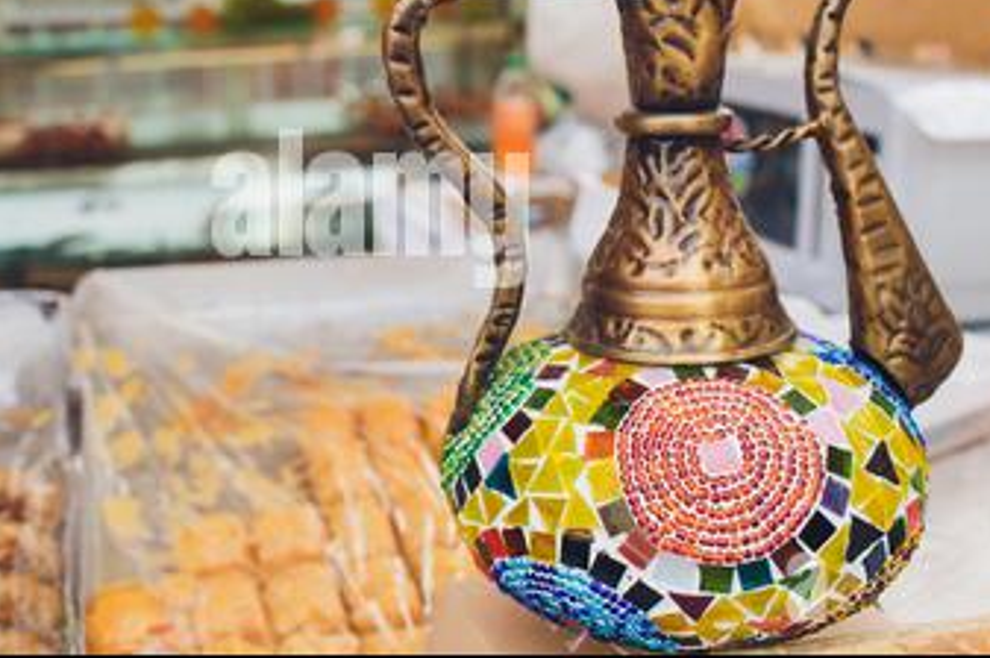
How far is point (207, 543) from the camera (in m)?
1.305
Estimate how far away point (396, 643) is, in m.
1.169
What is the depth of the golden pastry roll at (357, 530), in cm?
131.4
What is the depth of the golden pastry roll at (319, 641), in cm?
116.9
